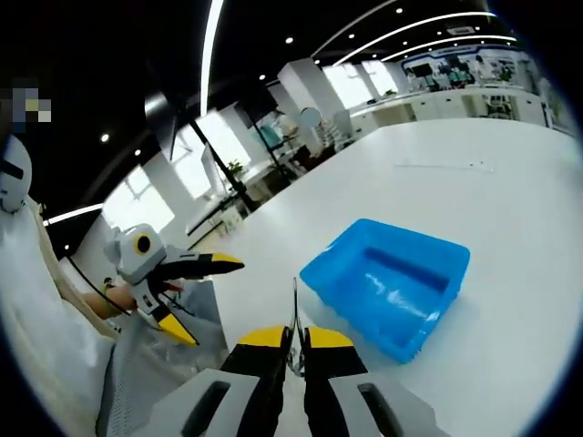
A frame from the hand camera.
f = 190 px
From the camera's point of view, is the spot at x=452, y=269 or the spot at x=145, y=216 farther away? Answer: The spot at x=145, y=216
For this photo, is the spot at x=333, y=199 or the spot at x=279, y=130 closer to the camera? Answer: The spot at x=333, y=199
Tell me the distance between the camera and the spot at x=401, y=185. Answer: 14.7 in
I'd like the distance from the camera to the spot at x=135, y=167. Answer: 118.8 in
I'm wondering how far the spot at x=279, y=130 is from the spot at x=169, y=125. Answer: 58.9 in
